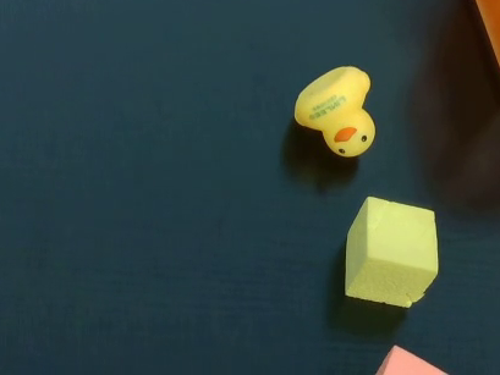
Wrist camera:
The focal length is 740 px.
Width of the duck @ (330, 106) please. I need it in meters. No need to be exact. In reality, the duck @ (330, 106) is 0.04m wide.
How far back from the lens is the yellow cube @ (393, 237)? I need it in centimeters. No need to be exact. The yellow cube @ (393, 237) has a depth from the camera of 37cm.
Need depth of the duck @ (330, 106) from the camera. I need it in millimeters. In this image, the depth of the duck @ (330, 106) is roughly 422mm.
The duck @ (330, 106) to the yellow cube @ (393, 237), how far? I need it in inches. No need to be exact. The duck @ (330, 106) and the yellow cube @ (393, 237) sit about 4in from each other.
